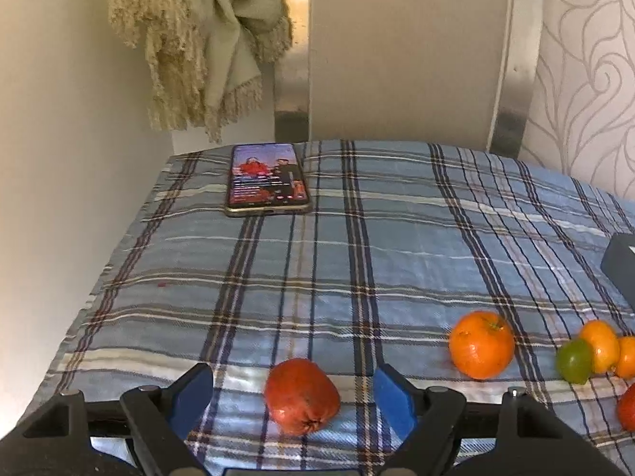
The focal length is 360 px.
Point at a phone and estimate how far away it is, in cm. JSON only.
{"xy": [266, 182], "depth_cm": 34.5}
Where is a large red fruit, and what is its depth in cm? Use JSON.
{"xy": [301, 398], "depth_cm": 14.9}
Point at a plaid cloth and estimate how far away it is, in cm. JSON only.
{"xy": [415, 236], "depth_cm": 28.9}
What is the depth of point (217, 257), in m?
0.266
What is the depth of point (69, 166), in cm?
31.3
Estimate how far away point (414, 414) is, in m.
0.096
